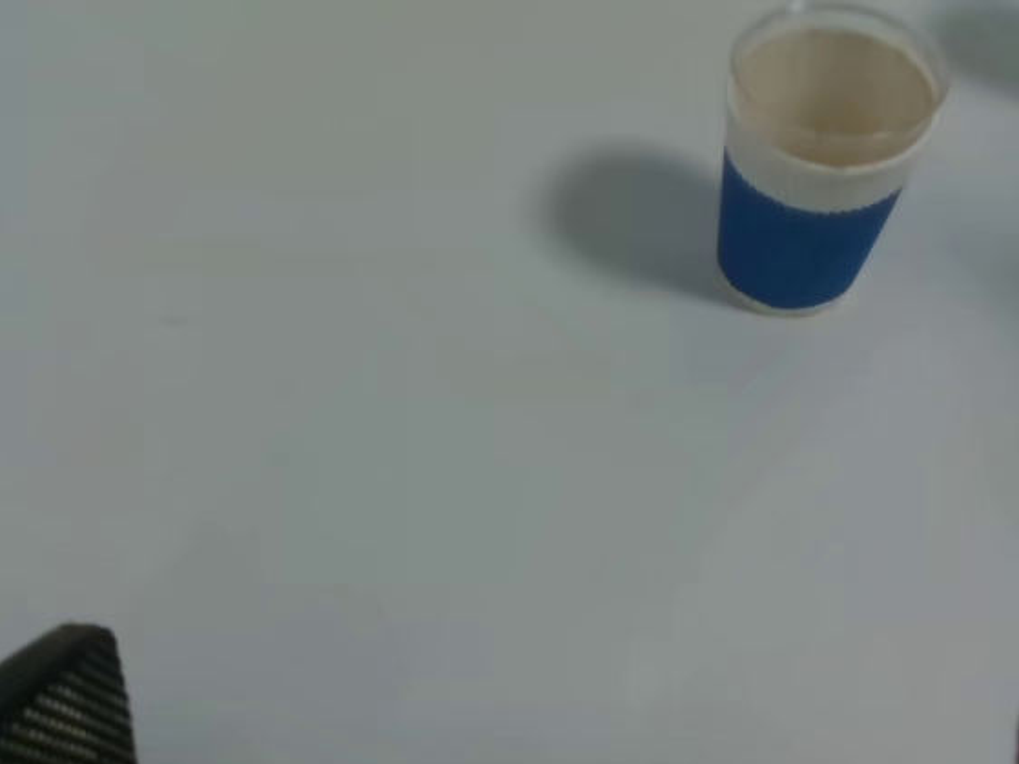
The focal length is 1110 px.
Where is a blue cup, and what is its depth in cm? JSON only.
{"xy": [817, 165], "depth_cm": 36.0}
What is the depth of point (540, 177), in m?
0.480
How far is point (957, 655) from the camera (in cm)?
34.0
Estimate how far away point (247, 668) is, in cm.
34.4
